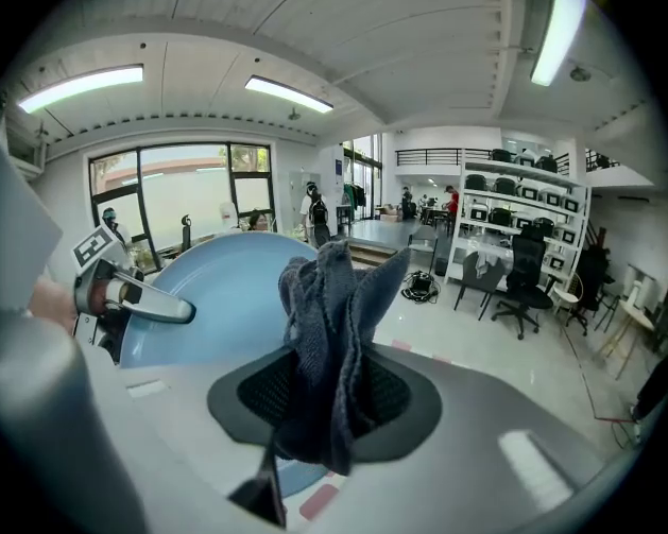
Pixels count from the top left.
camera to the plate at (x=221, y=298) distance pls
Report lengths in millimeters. Looks like 156 millimeters.
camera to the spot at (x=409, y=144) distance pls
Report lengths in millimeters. Looks like 5850 millimeters.
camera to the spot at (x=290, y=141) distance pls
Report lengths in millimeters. Looks like 3109 millimeters.
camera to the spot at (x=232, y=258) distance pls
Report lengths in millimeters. Looks like 165 millimeters.
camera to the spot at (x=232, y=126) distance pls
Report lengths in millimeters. Looks like 2087 millimeters.
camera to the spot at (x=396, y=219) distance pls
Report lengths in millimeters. Looks like 6490 millimeters.
